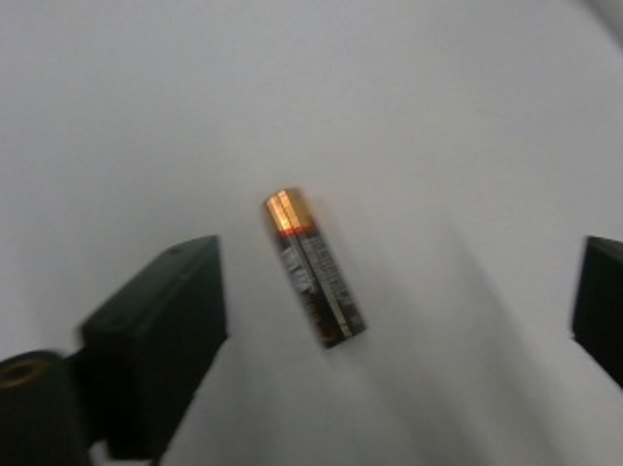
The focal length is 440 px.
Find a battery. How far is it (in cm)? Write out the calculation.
Location: (318, 280)
Edges: (274, 193), (347, 339)
Size in pixels = sqrt((347 - 274)^2 + (339 - 193)^2) = 163 px
Actual size ≈ 4.9 cm
Distance from the camera = focal length * actual size / size in pixels = 440 * 4.9 / 163 = 13.2 cm
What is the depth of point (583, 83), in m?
0.15
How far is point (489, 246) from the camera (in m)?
0.14
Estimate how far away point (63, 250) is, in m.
0.15
